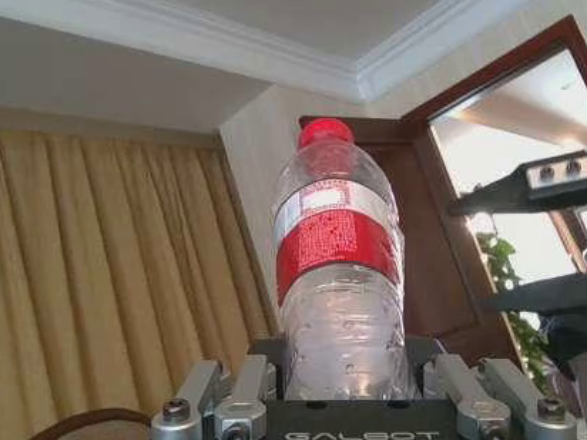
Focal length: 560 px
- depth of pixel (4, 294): 223 centimetres
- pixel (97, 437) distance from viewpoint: 167 centimetres
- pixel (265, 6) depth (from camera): 241 centimetres
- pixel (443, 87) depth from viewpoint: 276 centimetres
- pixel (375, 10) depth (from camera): 265 centimetres
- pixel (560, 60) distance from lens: 241 centimetres
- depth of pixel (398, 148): 267 centimetres
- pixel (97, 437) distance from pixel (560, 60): 233 centimetres
